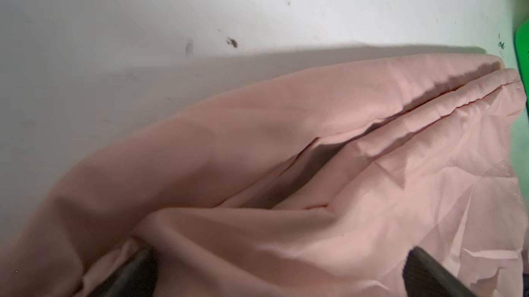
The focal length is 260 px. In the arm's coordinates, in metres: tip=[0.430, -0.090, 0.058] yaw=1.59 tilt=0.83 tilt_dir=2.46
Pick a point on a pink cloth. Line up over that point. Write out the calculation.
Pink cloth: at (406, 119)
Spot straight below the gripper: (227, 233)
Gap right in the picture ~ 0.132 m
Gap up in the picture ~ 0.058 m
Picture right, in the arm's axes = (cos(yaw), sin(yaw)) = (cos(1.59), sin(1.59)) = (-0.019, 1.000)
Picture up, in the arm's axes = (-sin(yaw), cos(yaw)) = (-1.000, -0.019)
Move = gap right * picture right + gap up * picture up = 0.132 * (-0.019, 1.000) + 0.058 * (-1.000, -0.019) = (-0.061, 0.131) m
New position = tip + move = (0.430, -0.090) + (-0.061, 0.131) = (0.369, 0.041) m
Distance to move = sqrt((-0.061)**2 + 0.131**2) = 0.145 m
Lined up already (within 0.02 m)? 0.145 >= 0.02, so no
